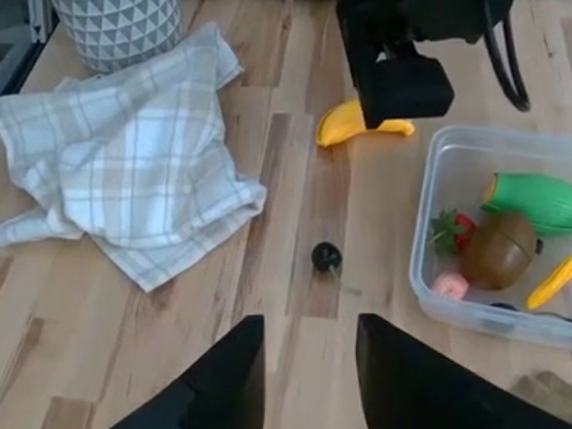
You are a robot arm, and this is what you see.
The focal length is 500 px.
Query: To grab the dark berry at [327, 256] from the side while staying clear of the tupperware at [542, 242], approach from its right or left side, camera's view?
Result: left
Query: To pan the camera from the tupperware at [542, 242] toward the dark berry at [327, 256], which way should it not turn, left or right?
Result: right
